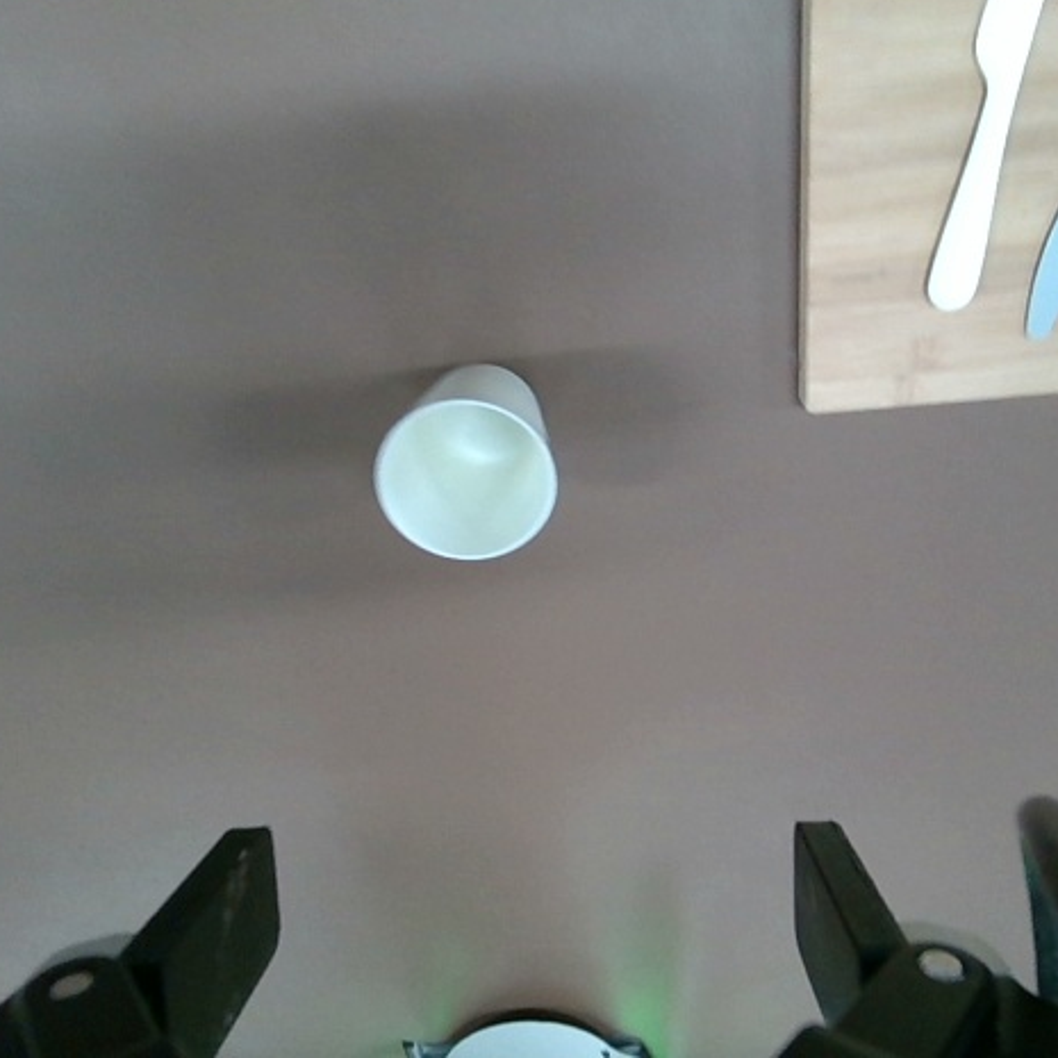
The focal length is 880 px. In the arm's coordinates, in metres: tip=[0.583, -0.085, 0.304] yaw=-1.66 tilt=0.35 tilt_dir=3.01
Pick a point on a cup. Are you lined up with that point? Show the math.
Cup: pixel (463, 465)
Where the gripper would land: (572, 356)
Gap right in the image ≈ -0.055 m
Gap up in the image ≈ -0.048 m
Image right, in the arm's axes = (cos(yaw), sin(yaw)) = (cos(-1.66), sin(-1.66)) = (-0.089, -0.996)
Image up, in the arm's axes = (-sin(yaw), cos(yaw)) = (0.996, -0.089)
Move = gap right × image right + gap up × image up = -0.055 × (-0.089, -0.996) + (-0.048) × (0.996, -0.089) = (-0.043, 0.059) m
Target = tip + move = (0.583, -0.085) + (-0.043, 0.059) = (0.540, -0.026) m
Distance to move = √((-0.043)² + 0.059²) = 0.073 m
Lined up (within 0.02 m)? 0.073 ≥ 0.02, so no
